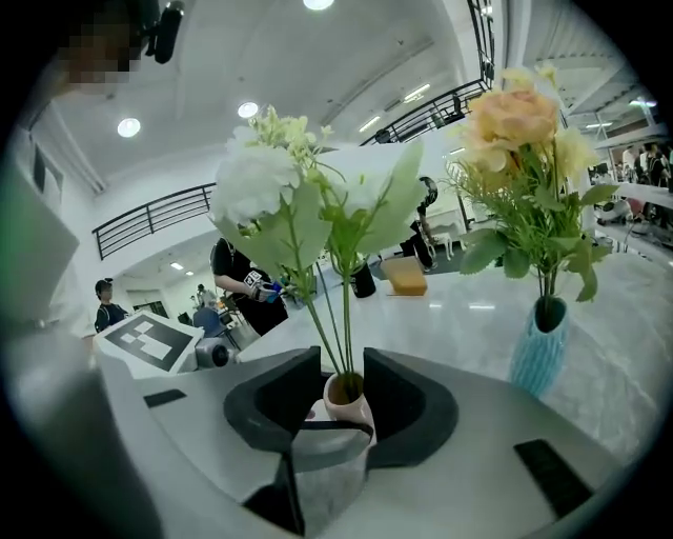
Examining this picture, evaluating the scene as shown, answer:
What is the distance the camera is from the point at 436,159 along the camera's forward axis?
95.82 inches

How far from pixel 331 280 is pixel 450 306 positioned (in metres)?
1.054

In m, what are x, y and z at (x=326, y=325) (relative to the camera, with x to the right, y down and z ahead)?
(-0.043, 0.162, 0.464)

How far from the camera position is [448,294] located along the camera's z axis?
36.4 centimetres

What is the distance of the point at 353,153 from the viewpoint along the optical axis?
3.289 meters

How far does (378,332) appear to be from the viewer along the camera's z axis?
1.137 feet

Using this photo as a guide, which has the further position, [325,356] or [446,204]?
[446,204]

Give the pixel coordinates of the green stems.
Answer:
(347,321)

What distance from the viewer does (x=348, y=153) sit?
3360 mm

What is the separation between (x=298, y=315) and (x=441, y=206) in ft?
10.641

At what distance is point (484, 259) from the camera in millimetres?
102

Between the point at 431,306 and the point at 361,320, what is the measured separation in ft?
0.609

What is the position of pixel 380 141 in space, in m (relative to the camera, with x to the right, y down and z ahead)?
(1.275, -4.230, 4.224)

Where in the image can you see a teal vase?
[541,347]

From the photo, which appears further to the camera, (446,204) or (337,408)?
(446,204)

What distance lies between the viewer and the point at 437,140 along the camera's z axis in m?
3.043

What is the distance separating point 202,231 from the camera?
3.294m

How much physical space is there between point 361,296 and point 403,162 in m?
0.493

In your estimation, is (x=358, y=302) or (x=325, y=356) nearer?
(x=325, y=356)
